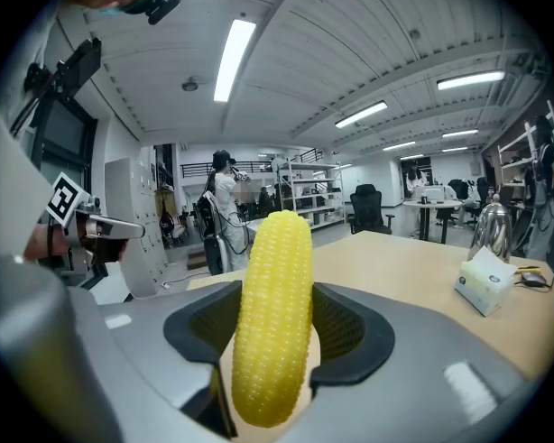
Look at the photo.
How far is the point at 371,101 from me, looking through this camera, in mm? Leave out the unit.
1807

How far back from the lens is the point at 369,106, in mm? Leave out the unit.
1648

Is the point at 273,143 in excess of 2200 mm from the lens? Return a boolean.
true

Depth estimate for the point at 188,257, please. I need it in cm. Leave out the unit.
258.1

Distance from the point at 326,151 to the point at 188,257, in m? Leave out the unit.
5.009

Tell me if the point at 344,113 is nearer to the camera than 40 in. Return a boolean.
false

